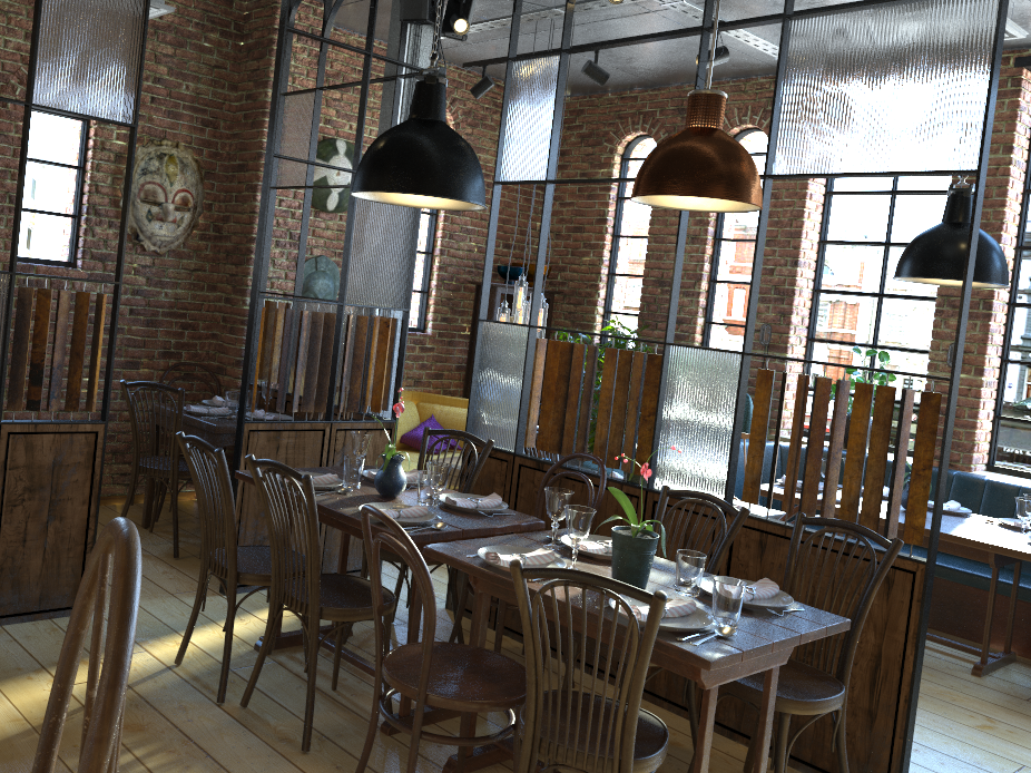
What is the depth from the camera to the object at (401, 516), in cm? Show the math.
Opposite edges: (369, 506), (436, 512)
True size parallel to the image plane ≈ 23.2 cm
Apparent size = √((436 - 369)² + (512 - 506)²) = 67 px
Focal length ≈ 980 px
Depth = focal length × true size / apparent size = 980 × 23.2 / 67 = 339.3 cm
